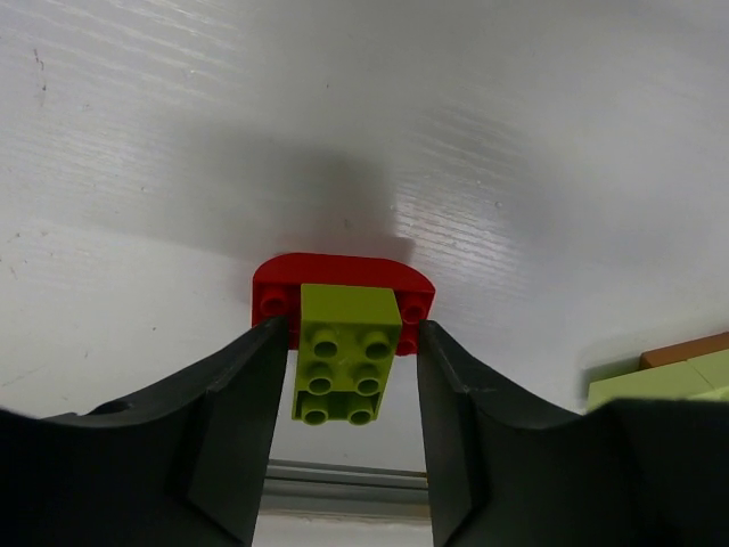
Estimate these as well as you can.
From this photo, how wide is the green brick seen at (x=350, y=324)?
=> 2.9 cm
